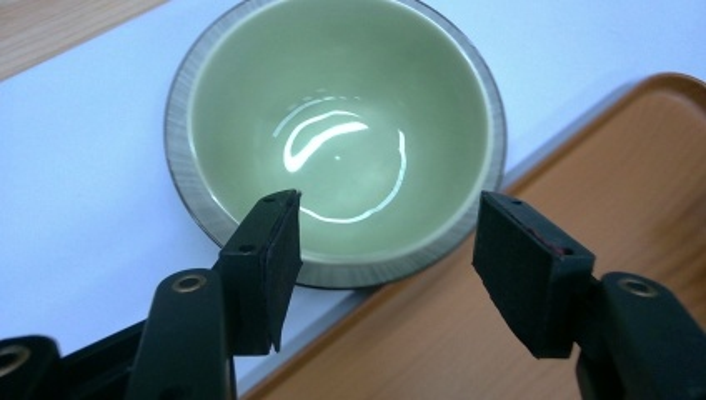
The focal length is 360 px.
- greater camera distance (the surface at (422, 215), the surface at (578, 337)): the surface at (422, 215)
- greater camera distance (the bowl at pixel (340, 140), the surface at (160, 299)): the bowl at pixel (340, 140)
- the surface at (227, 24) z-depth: 198 millimetres
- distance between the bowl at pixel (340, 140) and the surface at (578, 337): 166 millimetres
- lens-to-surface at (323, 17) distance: 200 millimetres
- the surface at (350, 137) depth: 216 millimetres
